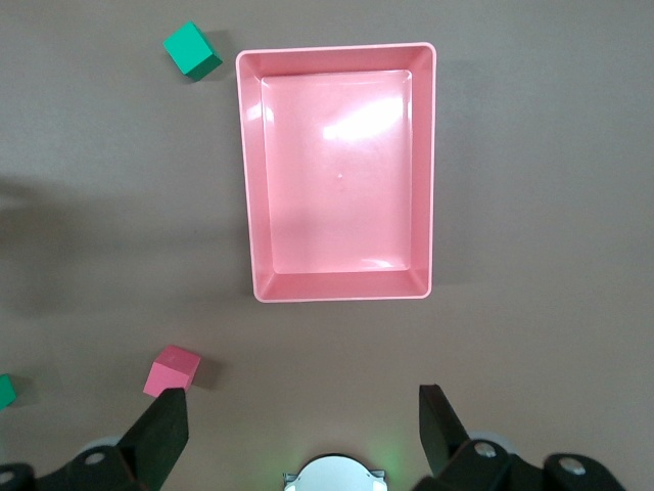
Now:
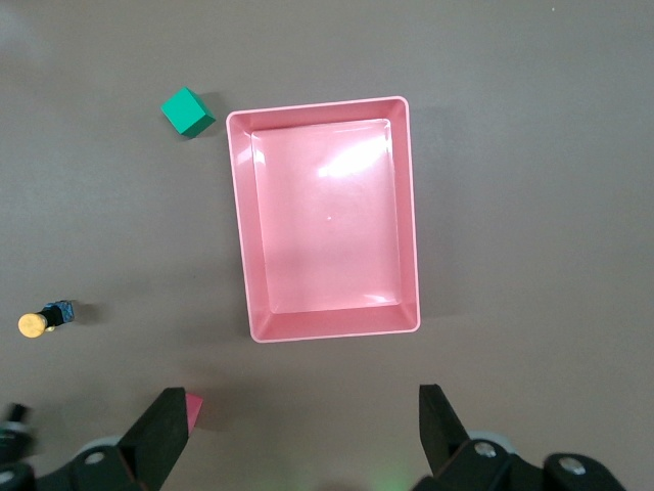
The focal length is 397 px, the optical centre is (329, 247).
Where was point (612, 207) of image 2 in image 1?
[638, 179]
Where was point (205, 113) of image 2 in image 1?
[212, 52]
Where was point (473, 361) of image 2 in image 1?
[479, 331]
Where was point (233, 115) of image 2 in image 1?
[243, 54]
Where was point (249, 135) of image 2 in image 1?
[259, 80]
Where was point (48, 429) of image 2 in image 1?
[43, 379]
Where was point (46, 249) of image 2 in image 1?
[37, 195]
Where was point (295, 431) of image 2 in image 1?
[294, 392]
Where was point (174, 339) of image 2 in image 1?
[172, 295]
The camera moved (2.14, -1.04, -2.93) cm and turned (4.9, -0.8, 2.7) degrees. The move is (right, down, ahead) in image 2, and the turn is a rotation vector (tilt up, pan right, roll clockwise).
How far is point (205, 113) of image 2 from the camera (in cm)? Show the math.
In image 1: (212, 52)
Lens distortion: small
With the camera's turn undone = (212, 52) rotated by (-4.9, 0.8, -2.7) degrees = (214, 98)
Parallax in y = 98 - 113 = -15 px
Pixels from centre = 98 - 247 = -149 px
Depth = (focal length × move down - pixels from centre × move ahead) / parallax = (397 × (-1.04) - (-149) × (-2.93)) / (-15) = (-412.88 - 436.57) / (-15) = -849.45 / (-15) = 56.6 cm
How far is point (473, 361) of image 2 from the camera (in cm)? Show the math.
In image 1: (479, 331)
Lens distortion: small
With the camera's turn undone = (479, 331) rotated by (-4.9, 0.8, -2.7) degrees = (493, 360)
Parallax in x = 493 - 473 = 20 px
Pixels from centre = 493 - 329 = 164 px
Depth = (focal length × move right - pixels from centre × move ahead) / parallax = (397 × 2.14 - 164 × (-2.93)) / 20 = (849.58 - (-480.52)) / 20 = 1330.1 / 20 = 66.5 cm
